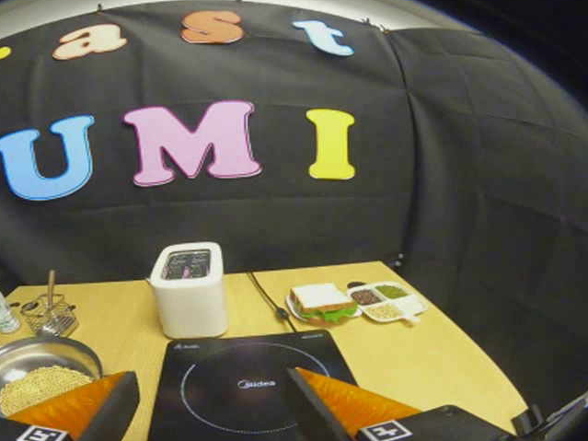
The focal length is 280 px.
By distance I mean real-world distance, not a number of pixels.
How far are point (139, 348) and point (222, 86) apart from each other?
815 millimetres

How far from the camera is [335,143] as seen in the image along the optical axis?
2.887 feet

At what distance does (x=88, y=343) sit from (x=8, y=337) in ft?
0.813

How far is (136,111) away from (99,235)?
18.33 inches

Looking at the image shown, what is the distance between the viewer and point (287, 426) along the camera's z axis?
23.1cm

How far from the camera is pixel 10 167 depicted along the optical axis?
0.498m

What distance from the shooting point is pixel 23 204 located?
22.69 inches

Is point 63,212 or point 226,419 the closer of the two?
point 226,419

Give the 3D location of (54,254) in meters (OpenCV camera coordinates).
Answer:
(-0.774, 0.085, 0.662)

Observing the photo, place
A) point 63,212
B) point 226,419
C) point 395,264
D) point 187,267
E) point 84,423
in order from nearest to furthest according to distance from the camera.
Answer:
point 84,423 < point 226,419 < point 187,267 < point 63,212 < point 395,264

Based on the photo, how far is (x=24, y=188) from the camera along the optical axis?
55.3 cm

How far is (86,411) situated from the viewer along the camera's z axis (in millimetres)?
58

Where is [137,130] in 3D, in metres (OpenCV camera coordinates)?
(-0.419, -0.331, 0.684)

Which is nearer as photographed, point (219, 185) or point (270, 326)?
point (270, 326)

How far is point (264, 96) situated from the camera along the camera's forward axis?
0.774 meters

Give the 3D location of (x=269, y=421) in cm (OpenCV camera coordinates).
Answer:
(-0.9, 25.2, 23.8)

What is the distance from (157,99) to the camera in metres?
0.680

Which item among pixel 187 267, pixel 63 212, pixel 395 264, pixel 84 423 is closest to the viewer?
pixel 84 423

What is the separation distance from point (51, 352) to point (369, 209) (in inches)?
40.36

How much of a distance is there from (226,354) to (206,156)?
24.88 inches

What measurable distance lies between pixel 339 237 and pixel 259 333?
58.4 cm

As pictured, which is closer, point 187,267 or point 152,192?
point 187,267

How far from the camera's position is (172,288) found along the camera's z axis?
0.395m
